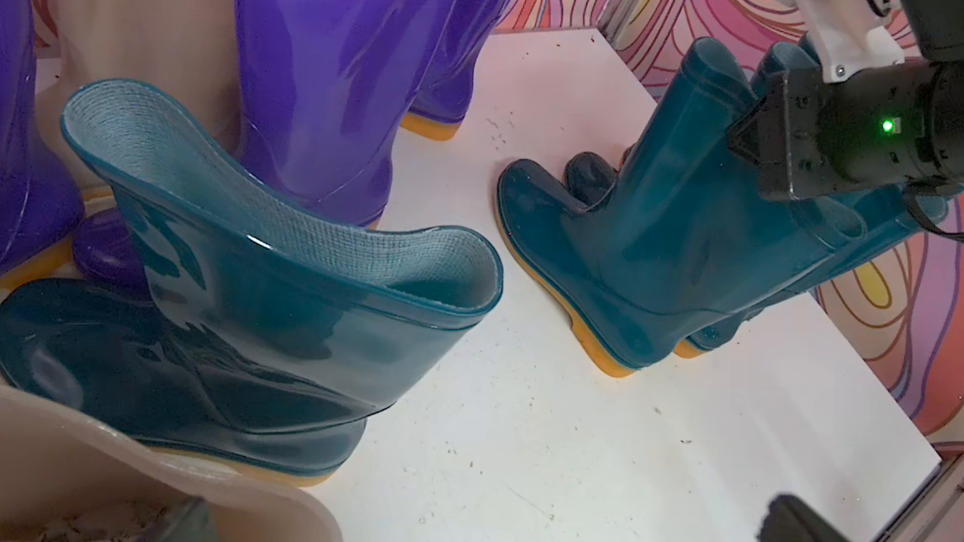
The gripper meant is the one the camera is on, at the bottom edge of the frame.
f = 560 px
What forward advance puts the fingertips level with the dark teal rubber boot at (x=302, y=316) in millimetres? 117
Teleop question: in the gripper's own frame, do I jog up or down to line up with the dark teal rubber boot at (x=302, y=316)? down
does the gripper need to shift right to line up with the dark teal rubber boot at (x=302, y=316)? no
